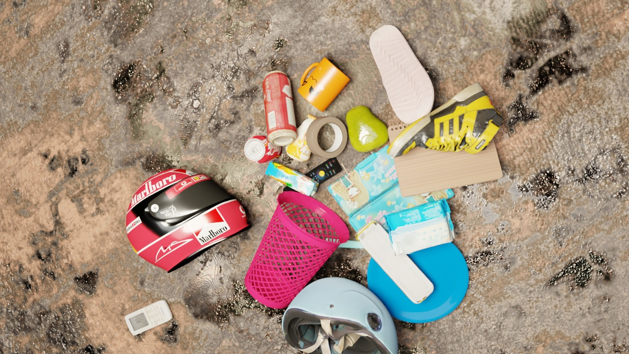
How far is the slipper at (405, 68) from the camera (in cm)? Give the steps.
Edges: (378, 28), (423, 116)
True span parallel to the image plane ≈ 21.6 cm
Span in the image = √((423 − 378)² + (116 − 28)²) = 99 px
Focal length ≈ 450 px
Depth = focal length × true span ÷ span in the image = 450 × 21.6 ÷ 99 = 98.2 cm
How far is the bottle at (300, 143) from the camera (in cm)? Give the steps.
Edges: (316, 117), (291, 158)
True span parallel to the image plane ≈ 11.1 cm
Span in the image = √((316 − 291)² + (158 − 117)²) = 48 px
Depth = focal length × true span ÷ span in the image = 450 × 11.1 ÷ 48 = 104.1 cm
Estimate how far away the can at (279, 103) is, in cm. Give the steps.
Edges: (275, 70), (283, 146)
True span parallel to the image plane ≈ 17.5 cm
Span in the image = √((283 − 275)² + (146 − 70)²) = 76 px
Depth = focal length × true span ÷ span in the image = 450 × 17.5 ÷ 76 = 103.6 cm
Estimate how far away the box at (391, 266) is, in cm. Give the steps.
Edges: (363, 227), (427, 297)
True span parallel to the image plane ≈ 21.1 cm
Span in the image = √((427 − 363)² + (297 − 227)²) = 95 px
Depth = focal length × true span ÷ span in the image = 450 × 21.1 ÷ 95 = 99.9 cm
